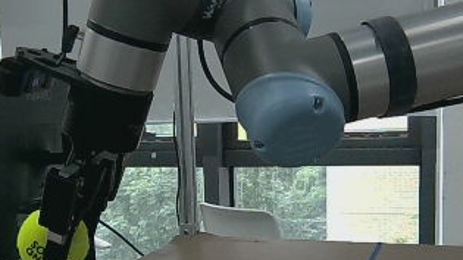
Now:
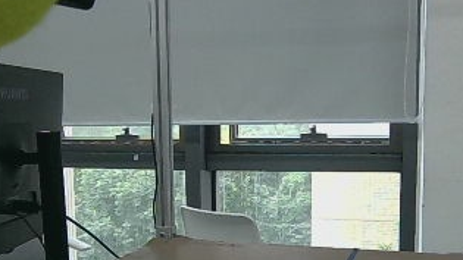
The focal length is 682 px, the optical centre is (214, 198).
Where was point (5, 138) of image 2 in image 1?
[30, 139]
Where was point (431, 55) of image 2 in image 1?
hidden
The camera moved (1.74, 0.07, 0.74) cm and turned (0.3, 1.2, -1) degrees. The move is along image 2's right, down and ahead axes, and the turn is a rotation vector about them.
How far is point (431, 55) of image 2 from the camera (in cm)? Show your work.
Match in image 1: hidden, so can't triangulate
Depth ≈ 226.6 cm
